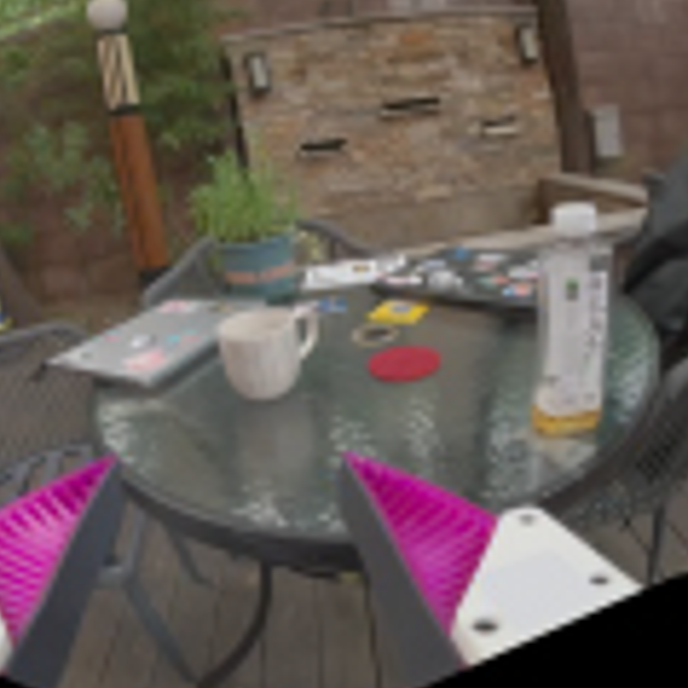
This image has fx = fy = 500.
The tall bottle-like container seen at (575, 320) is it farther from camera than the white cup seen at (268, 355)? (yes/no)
No

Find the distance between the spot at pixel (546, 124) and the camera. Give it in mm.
Roughly 3464 millimeters.

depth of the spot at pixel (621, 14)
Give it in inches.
I'd say 128.5 inches.

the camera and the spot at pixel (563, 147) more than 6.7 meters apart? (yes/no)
No

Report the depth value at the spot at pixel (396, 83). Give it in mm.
3184 millimeters.

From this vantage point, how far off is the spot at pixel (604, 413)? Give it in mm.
439 millimeters or so.

